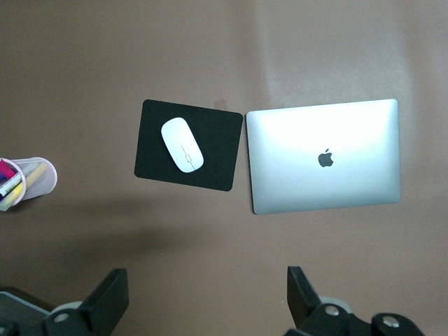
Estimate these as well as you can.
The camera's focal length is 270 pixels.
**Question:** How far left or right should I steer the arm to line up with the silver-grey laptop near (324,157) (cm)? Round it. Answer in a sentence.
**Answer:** Measured left/right from the fingertips, the silver-grey laptop near (324,157) sits 21 centimetres right.

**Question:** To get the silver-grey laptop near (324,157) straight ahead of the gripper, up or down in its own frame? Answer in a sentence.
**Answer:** In the tool frame, pointing straight at the silver-grey laptop near (324,157) requires the gripper to move up.

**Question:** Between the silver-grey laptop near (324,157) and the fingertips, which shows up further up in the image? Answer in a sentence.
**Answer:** The silver-grey laptop near (324,157) is further up in the image.

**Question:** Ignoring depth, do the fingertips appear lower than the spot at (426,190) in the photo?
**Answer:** Yes.

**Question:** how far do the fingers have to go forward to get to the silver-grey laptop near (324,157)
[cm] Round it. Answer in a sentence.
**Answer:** The approach-axis offset between the TCP and the silver-grey laptop near (324,157) is 39 centimetres.

